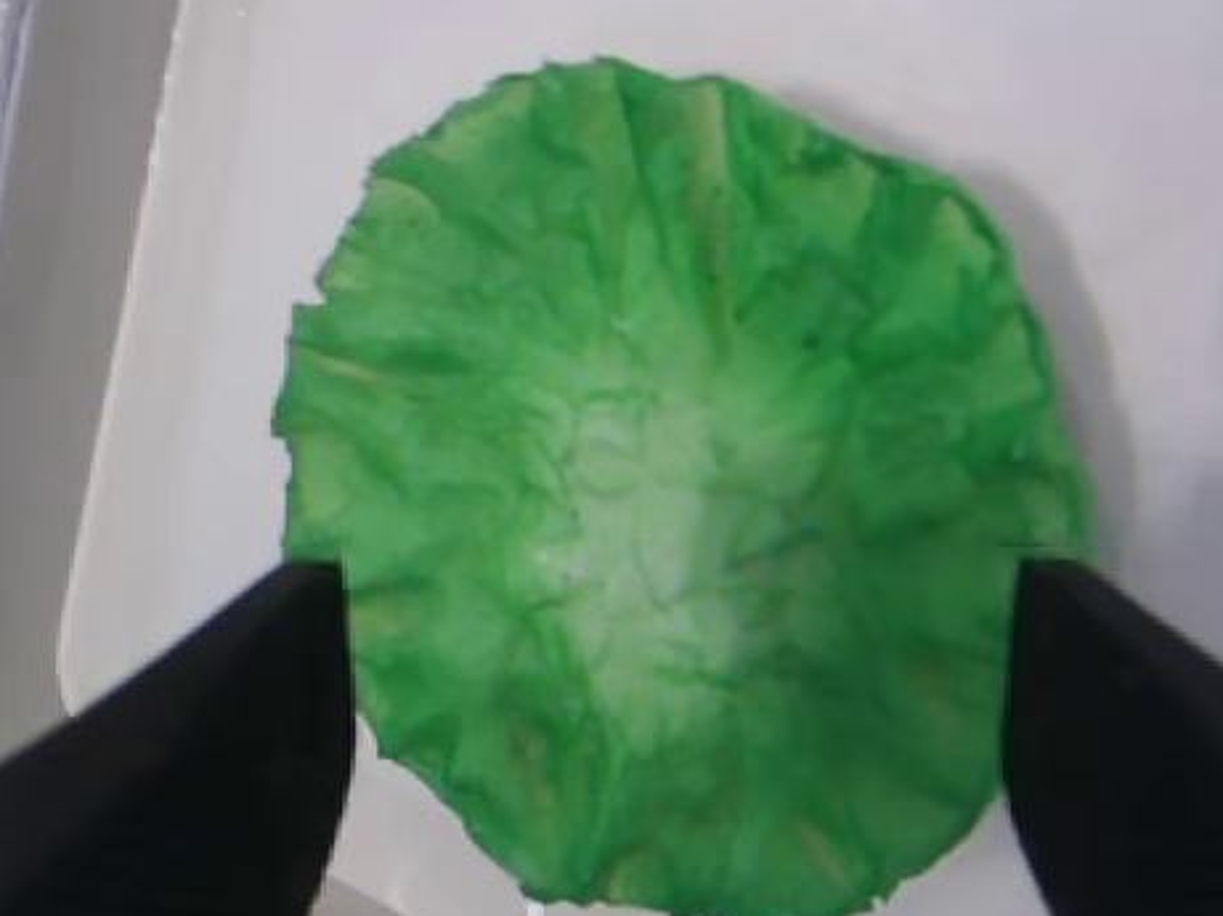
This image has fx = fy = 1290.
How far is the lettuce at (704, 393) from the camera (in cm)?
17.0
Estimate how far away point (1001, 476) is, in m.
0.16
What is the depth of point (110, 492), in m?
0.25
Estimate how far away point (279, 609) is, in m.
0.10
